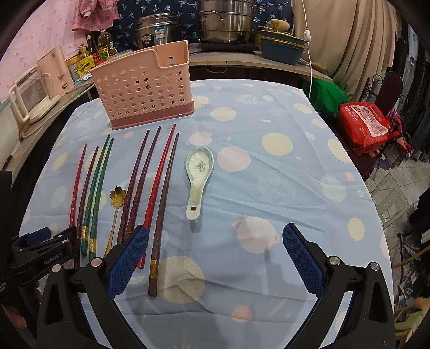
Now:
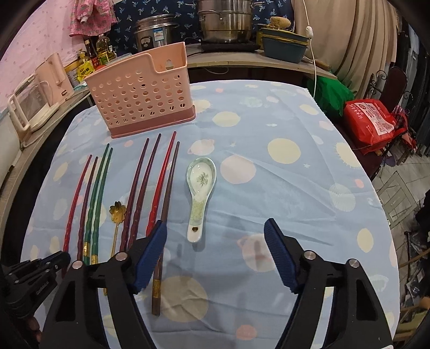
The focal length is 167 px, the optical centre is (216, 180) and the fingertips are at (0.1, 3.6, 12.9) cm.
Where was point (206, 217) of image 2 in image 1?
[203, 200]
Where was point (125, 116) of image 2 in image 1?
[127, 108]
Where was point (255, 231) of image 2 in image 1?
[250, 215]
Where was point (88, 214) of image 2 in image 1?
[88, 199]
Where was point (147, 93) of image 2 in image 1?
[149, 87]
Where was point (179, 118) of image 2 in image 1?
[179, 112]
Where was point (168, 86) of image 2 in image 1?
[170, 81]
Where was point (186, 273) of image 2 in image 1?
[184, 253]
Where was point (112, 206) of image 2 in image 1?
[112, 191]
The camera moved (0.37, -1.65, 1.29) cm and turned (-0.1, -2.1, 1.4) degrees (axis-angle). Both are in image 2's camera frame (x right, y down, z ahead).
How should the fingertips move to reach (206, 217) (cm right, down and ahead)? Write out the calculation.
In image 1: (203, 200)
Lens distortion: small
With the camera's turn undone = (203, 200) rotated by (0.1, 2.1, -1.4) degrees = (210, 200)
Shift in y = 200 - 217 = -17 px
Pixels from centre = 200 - 180 = 20 px
Depth = (focal length * move down - pixels from centre * move ahead) / shift = (167 * (-1.65) - 20 * 1.29) / (-17) = (-275.55 - 25.8) / (-17) = -301.35 / (-17) = 17.7 cm
Right of the camera = (x - centre x) * depth / focal length = (206 - 216) * 17.7 / 167 = -1.1 cm
Down from the camera = (y - centre y) * depth / focal length = (217 - 180) * 17.7 / 167 = 3.9 cm
Offset = (right, down, depth) - fingertips = (-1.1, 3.9, 17.7) - (0.1, 3.6, 12.9) = (-1.2, 0.3, 4.8) cm
Would closing now pinch that exact spot? no
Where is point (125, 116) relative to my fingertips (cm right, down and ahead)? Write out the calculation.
In image 1: (127, 108)
Lens distortion: too large to triangulate
Depth ≈ 26.1 cm
Right of the camera ≈ -16.9 cm
Down from the camera ≈ -11.9 cm
Offset = (right, down, depth) - fingertips = (-16.9, -11.9, 26.1) - (0.1, 3.6, 12.9) = (-17.0, -15.5, 13.2) cm
Would closing now pinch that exact spot? no
